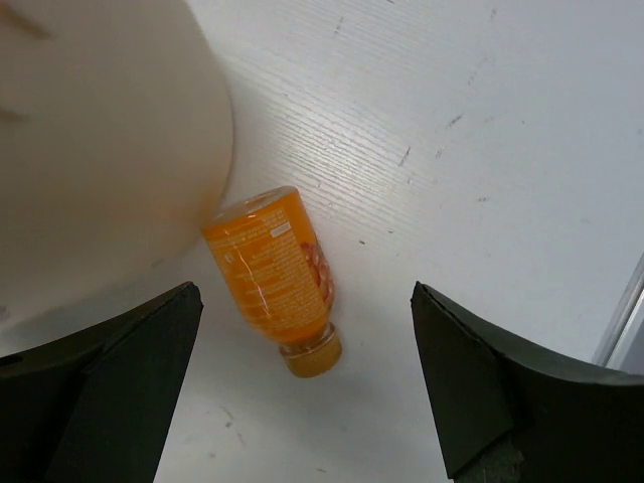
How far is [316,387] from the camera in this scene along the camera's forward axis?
0.289 metres

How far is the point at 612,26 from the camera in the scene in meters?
0.272

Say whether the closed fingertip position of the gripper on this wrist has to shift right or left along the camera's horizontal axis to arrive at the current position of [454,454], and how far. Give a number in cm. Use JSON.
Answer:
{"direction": "right", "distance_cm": 4.1}

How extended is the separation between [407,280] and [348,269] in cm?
4.3

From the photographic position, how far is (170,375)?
0.392 ft

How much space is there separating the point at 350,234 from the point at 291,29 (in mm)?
150

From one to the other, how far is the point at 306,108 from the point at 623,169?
0.755ft

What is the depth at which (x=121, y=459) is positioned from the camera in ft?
0.298

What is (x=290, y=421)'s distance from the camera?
29.1cm

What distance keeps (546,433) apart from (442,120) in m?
0.251

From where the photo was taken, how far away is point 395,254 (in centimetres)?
28.3

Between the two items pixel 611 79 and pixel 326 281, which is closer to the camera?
pixel 326 281

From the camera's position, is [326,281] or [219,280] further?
[219,280]

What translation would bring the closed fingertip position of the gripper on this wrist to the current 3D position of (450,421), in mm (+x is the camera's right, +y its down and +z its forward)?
(41, 30, -44)

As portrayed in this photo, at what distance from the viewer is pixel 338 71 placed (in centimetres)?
27.6

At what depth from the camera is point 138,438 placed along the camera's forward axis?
9.9 cm

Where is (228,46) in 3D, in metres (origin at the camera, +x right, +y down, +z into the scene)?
(-0.066, -0.142, 0.276)

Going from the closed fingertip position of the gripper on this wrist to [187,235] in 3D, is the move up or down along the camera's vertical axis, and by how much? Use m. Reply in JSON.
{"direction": "up", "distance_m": 0.024}

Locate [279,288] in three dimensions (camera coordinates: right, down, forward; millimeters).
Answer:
(-24, 23, 221)

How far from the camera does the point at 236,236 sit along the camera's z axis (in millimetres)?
213

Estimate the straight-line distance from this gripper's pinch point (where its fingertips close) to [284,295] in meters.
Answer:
0.076

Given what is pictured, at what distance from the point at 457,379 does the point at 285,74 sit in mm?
243

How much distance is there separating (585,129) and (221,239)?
261mm

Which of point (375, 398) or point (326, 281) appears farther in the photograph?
point (375, 398)

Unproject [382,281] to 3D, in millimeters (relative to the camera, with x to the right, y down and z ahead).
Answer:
(44, 24, 284)
